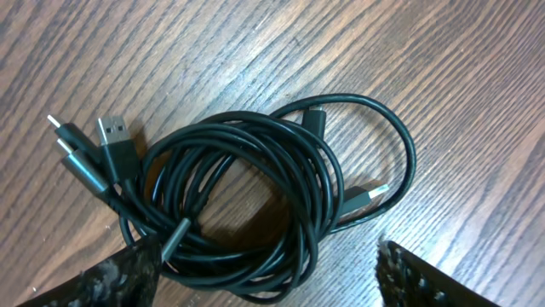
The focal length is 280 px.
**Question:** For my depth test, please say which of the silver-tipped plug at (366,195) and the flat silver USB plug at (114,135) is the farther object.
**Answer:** the silver-tipped plug

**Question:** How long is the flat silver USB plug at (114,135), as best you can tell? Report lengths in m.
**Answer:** 0.032 m

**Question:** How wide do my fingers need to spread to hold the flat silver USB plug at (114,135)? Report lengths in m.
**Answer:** 0.015 m

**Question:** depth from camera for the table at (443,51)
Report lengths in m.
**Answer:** 0.164 m

